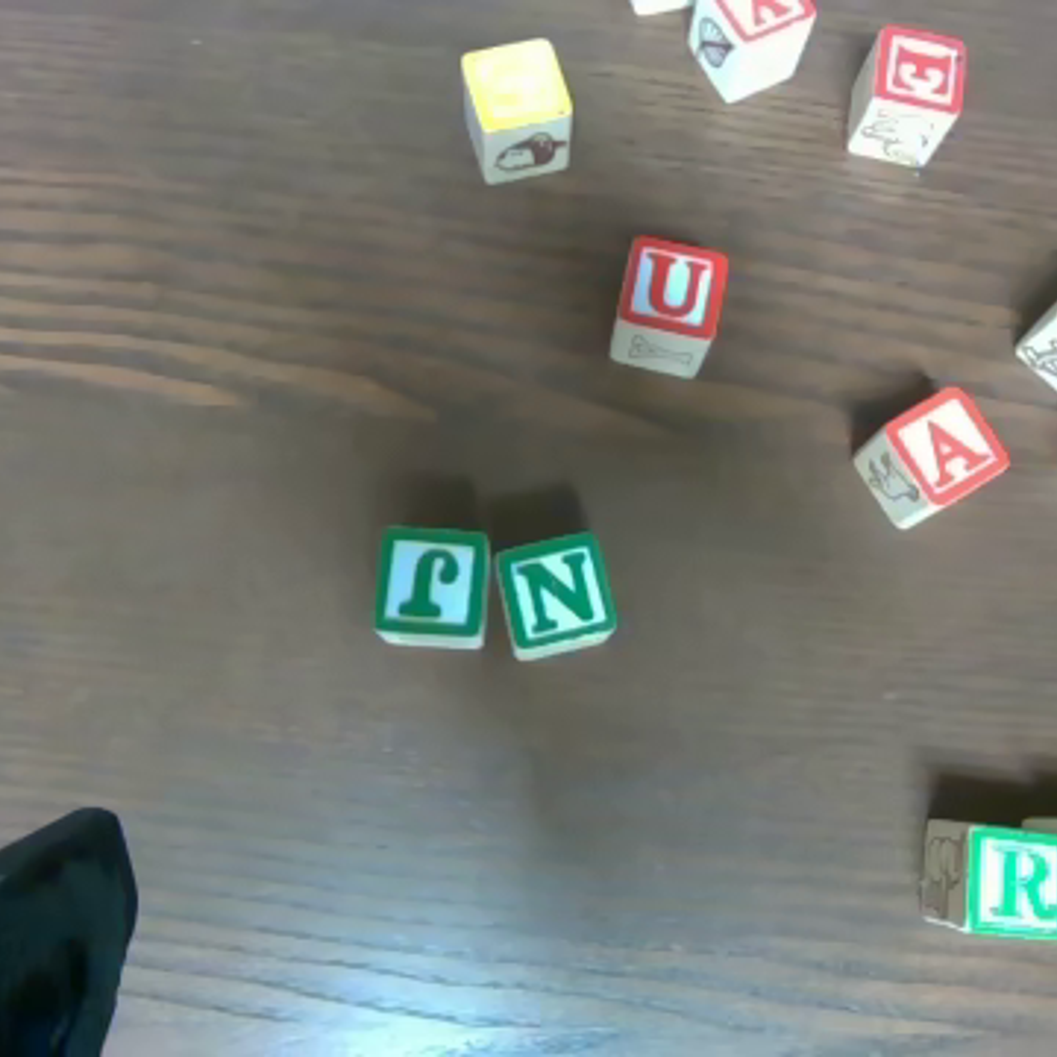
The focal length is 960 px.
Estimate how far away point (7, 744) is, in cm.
27.7
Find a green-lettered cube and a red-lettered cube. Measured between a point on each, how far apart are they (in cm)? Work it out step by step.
Green-lettered cube: at (433, 559), depth ~ 26.8 cm
Red-lettered cube: at (929, 459), depth ~ 28.5 cm
Difference across the image ~ 14.8 cm
Depth difference = 28.5 - 26.8 = 1.7 cm
Distance = sqrt(difference across the image**2 + depth difference**2) = sqrt(14.8**2 + 1.7**2) = 14.9 cm
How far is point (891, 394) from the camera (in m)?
0.322
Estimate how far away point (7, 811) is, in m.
0.273
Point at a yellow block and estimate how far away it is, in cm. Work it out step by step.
Position in the image: (512, 74)
Opposite edges: (471, 95), (563, 74)
Size in pixels = sqrt((563 - 471)**2 + (95 - 74)**2) = 94 px
Real size ~ 3.0 cm
Distance from the camera = focal length * real size / size in pixels = 960 * 3.0 / 94 = 30.6 cm
